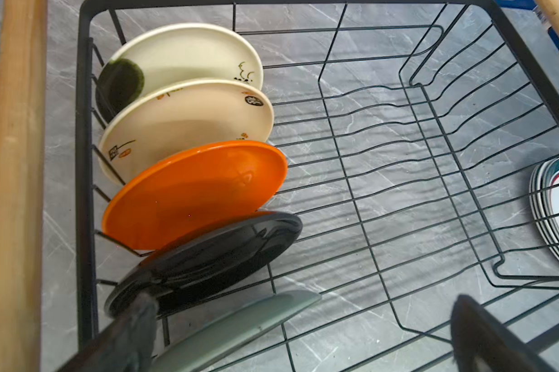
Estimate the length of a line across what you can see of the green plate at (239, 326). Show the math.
True size ≈ 2.3 cm
Edge pixels: (215, 319), (235, 351)
Size in pixels = √((235 - 215)² + (351 - 319)²) = 38 px
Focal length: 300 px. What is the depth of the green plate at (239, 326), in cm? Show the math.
Depth = focal length · true size / size in pixels = 300 · 2.3 / 38 = 18.2 cm
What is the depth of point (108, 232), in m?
0.22
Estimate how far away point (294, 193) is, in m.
0.37
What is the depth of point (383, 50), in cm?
51.6
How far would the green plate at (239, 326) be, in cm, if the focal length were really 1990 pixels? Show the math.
Depth = focal length · true size / size in pixels = 1990 · 2.3 / 38 = 120.4 cm
